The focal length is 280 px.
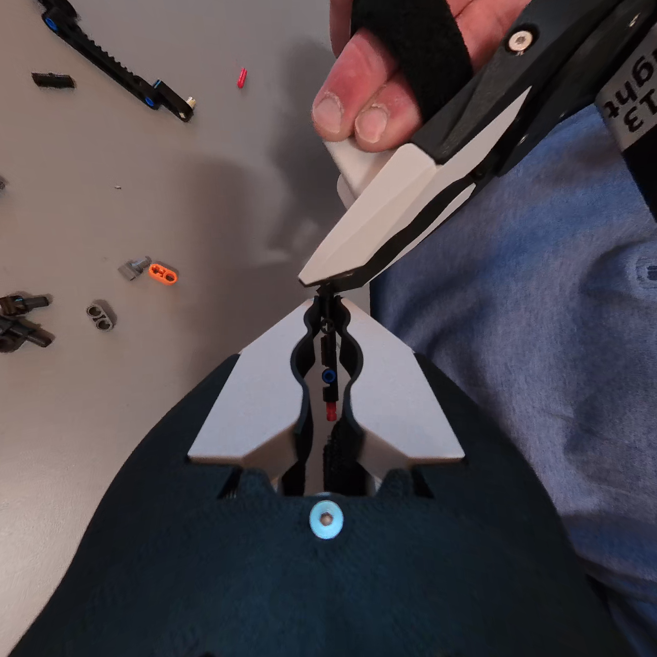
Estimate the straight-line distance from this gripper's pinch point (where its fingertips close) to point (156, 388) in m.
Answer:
0.116

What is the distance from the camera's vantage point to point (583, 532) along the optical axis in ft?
0.704

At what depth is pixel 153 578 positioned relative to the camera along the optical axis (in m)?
0.043

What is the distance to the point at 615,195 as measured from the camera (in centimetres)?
20.8

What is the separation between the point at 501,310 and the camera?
0.232m

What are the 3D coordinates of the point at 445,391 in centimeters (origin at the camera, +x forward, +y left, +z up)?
(8.0, -3.4, -1.8)

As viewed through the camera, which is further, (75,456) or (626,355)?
(626,355)

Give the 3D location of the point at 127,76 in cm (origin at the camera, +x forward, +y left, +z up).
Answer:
(16.2, 11.8, 14.8)

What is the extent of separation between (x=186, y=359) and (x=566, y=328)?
27.8 cm

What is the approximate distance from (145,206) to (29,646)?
0.625ft

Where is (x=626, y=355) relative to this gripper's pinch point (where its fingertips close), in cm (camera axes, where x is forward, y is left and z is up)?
(4.1, -20.7, -3.4)

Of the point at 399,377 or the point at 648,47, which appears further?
the point at 648,47

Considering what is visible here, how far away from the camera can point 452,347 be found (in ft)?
0.828

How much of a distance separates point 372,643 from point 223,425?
0.163 ft

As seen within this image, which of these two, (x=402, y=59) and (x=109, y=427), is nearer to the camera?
(x=402, y=59)

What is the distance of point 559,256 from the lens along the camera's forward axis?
217 millimetres

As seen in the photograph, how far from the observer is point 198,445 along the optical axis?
0.066m

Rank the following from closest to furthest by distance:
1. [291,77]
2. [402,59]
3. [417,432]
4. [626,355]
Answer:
[417,432]
[402,59]
[626,355]
[291,77]

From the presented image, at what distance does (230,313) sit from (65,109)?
0.457ft

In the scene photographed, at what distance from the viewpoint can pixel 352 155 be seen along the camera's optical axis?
113 mm

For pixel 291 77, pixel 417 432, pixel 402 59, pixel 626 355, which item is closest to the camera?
pixel 417 432

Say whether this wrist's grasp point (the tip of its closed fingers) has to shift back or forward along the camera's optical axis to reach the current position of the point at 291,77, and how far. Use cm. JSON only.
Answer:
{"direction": "forward", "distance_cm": 9.4}

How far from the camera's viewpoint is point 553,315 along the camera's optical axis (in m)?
0.217

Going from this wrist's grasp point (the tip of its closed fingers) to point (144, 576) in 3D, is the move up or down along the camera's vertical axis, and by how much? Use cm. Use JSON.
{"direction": "down", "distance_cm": 5.4}

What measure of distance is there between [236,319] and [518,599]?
0.621ft

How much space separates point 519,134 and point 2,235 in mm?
241

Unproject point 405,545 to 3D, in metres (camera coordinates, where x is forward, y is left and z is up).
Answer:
(0.046, -0.013, -0.036)
